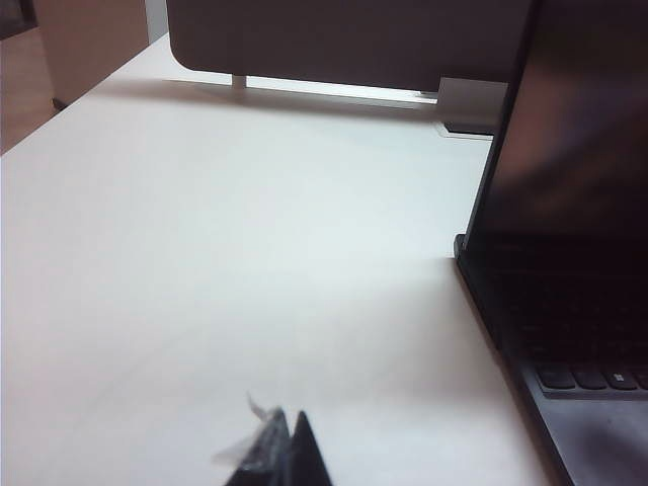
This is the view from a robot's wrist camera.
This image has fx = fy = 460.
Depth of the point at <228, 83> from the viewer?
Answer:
Looks like 76.9 centimetres.
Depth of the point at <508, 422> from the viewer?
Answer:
Looks like 25.9 centimetres.
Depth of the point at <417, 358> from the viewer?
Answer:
Looks like 29.3 centimetres.
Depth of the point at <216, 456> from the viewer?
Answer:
Looks like 22.8 centimetres.
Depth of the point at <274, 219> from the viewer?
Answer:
Looks like 42.1 centimetres.
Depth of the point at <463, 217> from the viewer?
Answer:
Looks like 45.5 centimetres.
